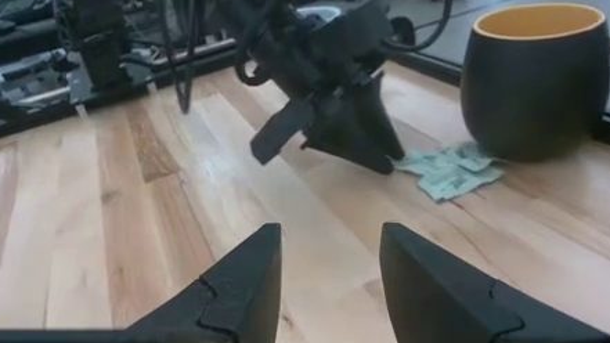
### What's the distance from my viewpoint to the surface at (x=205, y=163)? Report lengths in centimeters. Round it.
approximately 46 centimeters

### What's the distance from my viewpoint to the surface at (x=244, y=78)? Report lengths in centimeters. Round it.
approximately 40 centimeters

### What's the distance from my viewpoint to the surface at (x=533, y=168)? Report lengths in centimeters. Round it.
approximately 36 centimeters

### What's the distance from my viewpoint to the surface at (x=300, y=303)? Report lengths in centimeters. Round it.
approximately 28 centimeters

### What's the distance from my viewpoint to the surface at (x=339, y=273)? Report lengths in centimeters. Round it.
approximately 30 centimeters

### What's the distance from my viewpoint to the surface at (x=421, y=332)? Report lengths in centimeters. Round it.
approximately 8 centimeters

